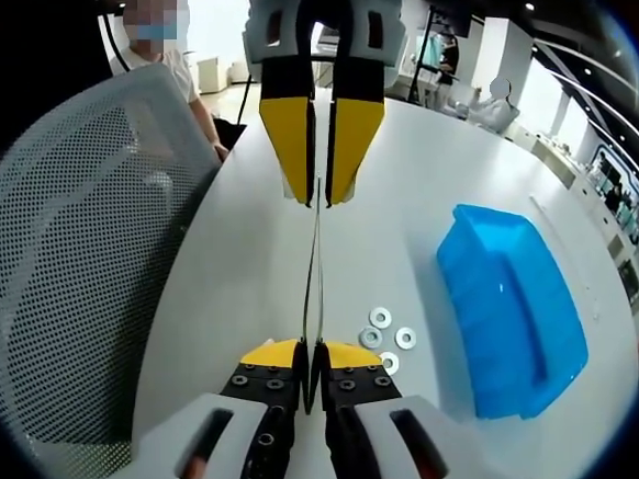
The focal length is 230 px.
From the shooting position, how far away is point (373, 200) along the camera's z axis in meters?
0.237

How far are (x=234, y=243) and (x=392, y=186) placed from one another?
186mm

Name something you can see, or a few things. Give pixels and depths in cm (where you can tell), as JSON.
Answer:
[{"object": "blue container", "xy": [508, 299]}, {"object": "thin metal tweezers", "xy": [313, 277], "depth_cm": 16.6}]

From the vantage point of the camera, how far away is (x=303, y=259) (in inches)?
6.95

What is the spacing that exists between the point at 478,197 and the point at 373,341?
0.273 m

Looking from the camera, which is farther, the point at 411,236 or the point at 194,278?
the point at 411,236

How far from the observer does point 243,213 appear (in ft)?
0.665

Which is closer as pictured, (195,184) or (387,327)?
(387,327)

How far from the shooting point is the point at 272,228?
194 mm

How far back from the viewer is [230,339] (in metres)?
0.127

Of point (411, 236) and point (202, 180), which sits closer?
point (411, 236)

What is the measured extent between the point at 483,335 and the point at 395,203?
16.1cm

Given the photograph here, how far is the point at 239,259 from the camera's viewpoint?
16.9cm

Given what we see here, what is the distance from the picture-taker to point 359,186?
0.818 ft

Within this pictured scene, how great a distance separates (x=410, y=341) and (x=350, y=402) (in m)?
0.093

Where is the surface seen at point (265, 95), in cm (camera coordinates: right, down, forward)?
(-2.2, -6.0, 8.1)

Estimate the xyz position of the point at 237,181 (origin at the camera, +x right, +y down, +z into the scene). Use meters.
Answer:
(-0.088, -0.063, 0.235)

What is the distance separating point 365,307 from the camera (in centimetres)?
15.4
